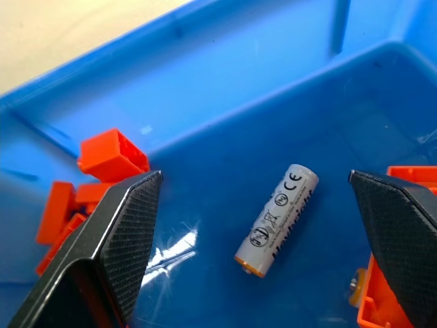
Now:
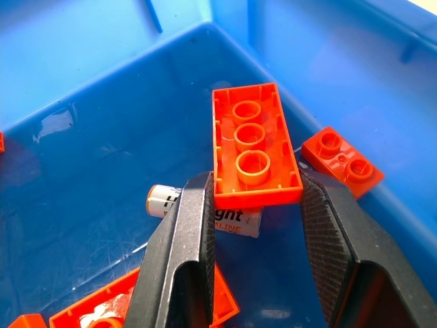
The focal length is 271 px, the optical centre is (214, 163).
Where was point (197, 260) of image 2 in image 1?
on the gripper
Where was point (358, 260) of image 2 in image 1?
on the gripper
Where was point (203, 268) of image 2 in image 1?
on the gripper
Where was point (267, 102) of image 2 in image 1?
out of view
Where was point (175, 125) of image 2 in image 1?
hidden
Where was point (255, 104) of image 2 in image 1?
out of view
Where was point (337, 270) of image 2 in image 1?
on the gripper
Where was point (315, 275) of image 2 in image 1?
on the gripper
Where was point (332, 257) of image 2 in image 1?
on the gripper
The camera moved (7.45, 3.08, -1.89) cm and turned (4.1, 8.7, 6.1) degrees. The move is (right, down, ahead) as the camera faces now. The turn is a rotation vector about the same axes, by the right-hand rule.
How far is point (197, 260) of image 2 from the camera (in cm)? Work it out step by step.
In image 1: it moves with the camera, so can't triangulate
Estimated depth ≈ 6.0 cm
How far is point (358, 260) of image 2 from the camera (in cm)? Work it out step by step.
In image 1: it moves with the camera, so can't triangulate
Estimated depth ≈ 5.8 cm
